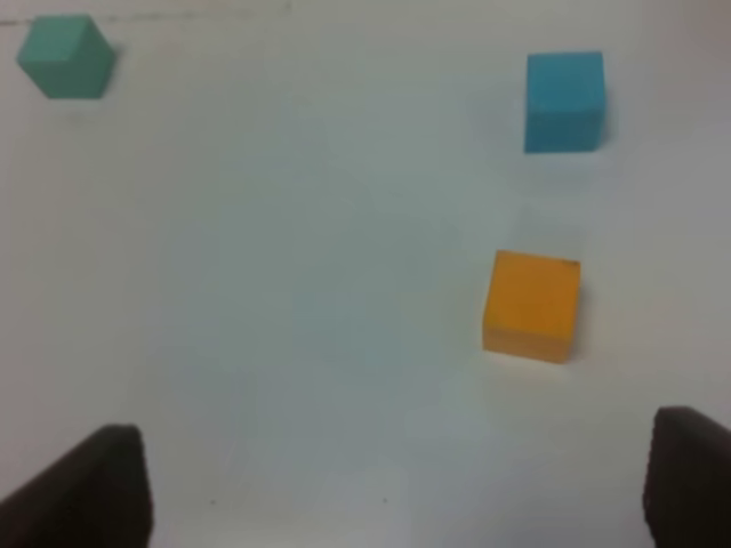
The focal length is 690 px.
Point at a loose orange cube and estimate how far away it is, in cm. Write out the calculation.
Location: (531, 304)
Edge pixels: (524, 357), (540, 256)
Size in pixels = sqrt((540 - 524)**2 + (357 - 256)**2) = 102 px
Real size ~ 5.1 cm
Distance = focal length * real size / size in pixels = 690 * 5.1 / 102 = 34.5 cm
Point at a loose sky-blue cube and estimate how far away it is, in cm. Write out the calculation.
Location: (565, 99)
Edge pixels: (565, 53), (565, 152)
Size in pixels = 152 - 53 = 99 px
Real size ~ 5.4 cm
Distance = focal length * real size / size in pixels = 690 * 5.4 / 99 = 37.6 cm
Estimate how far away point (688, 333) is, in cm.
34.0
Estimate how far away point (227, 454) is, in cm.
35.1
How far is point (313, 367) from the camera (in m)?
0.36
